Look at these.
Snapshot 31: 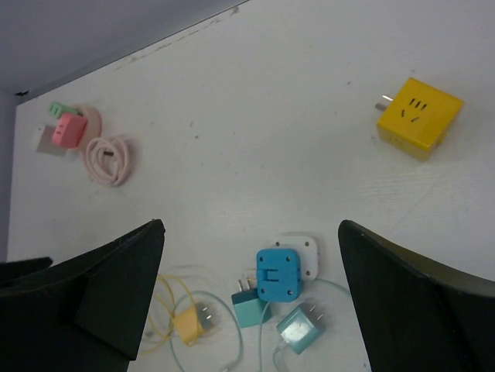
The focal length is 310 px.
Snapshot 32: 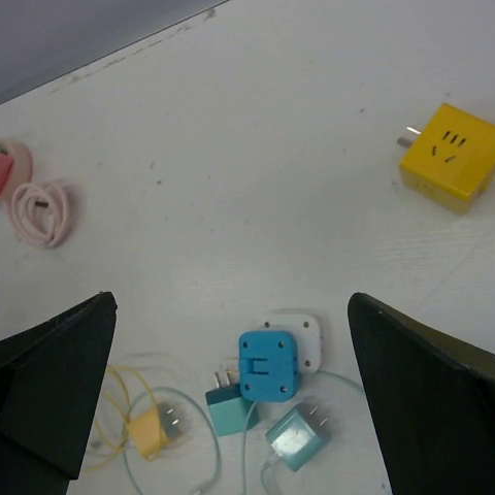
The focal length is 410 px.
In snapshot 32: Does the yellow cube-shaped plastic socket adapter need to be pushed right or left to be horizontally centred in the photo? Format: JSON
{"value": "left"}
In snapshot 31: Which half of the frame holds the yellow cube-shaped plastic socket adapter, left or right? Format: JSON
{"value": "right"}
